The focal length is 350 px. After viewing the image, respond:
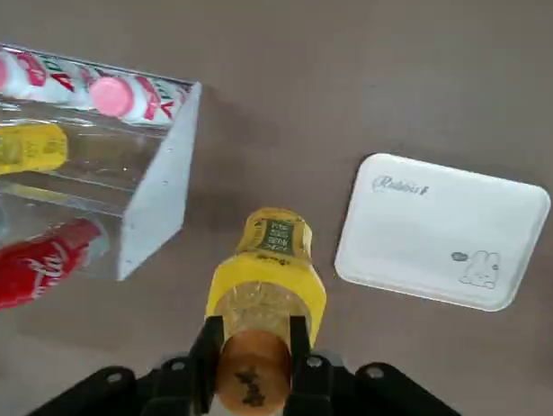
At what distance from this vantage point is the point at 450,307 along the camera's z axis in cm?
60.0

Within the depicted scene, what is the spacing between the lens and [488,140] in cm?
53.5

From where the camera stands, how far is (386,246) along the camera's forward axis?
1.905 ft

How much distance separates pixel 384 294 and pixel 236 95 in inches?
16.33

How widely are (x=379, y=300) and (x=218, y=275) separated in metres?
0.487

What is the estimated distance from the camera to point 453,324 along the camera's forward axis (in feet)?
1.992

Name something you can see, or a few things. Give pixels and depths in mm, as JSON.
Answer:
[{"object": "yellow bottle", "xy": [271, 280], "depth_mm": 174}]

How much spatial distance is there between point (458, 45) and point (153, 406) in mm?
592

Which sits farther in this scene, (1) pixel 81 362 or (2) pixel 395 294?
(1) pixel 81 362

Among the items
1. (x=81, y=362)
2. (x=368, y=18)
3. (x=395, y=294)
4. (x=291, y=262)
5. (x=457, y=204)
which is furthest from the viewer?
(x=81, y=362)

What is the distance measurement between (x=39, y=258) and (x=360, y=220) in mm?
439

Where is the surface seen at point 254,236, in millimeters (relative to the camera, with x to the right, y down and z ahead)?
(-15, 20, 240)

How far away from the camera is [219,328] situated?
0.140m

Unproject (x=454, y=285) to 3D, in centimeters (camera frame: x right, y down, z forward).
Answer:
(30.4, 13.3, 58.9)

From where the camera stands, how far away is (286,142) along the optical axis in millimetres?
554

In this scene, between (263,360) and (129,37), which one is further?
(129,37)

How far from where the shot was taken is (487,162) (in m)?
0.542

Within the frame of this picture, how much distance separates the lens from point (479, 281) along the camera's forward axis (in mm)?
585
